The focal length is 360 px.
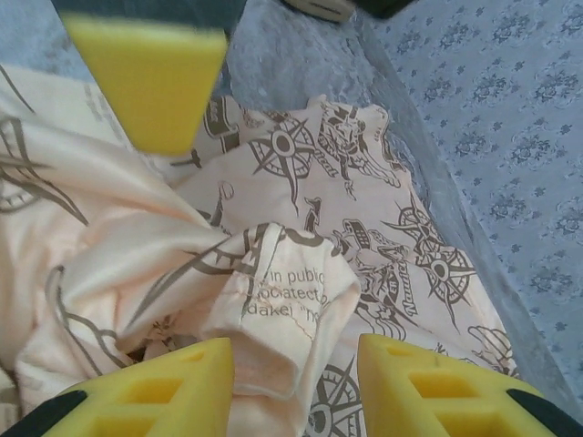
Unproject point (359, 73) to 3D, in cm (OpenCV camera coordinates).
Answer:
(10.0, -21.8, 53.0)

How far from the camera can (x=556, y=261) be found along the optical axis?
0.478 meters

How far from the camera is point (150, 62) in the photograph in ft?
0.263

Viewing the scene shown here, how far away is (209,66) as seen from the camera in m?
0.084

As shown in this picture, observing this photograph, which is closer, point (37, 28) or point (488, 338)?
point (37, 28)

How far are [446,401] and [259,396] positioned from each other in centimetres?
8.1

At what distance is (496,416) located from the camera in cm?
5.8

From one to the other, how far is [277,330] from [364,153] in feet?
1.115

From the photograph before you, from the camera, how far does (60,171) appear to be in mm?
168

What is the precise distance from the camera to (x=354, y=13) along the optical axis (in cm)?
65.5

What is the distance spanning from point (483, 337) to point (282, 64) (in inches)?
14.64

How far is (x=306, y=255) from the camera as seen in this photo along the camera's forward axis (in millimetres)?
127

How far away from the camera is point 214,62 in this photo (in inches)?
3.27

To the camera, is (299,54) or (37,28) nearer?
(37,28)

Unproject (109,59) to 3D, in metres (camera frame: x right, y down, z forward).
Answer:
(-0.040, -0.035, 0.078)

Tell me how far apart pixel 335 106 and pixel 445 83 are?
0.287m

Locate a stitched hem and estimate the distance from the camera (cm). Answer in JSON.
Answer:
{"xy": [282, 309], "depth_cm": 11.6}

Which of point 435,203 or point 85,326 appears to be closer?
point 85,326
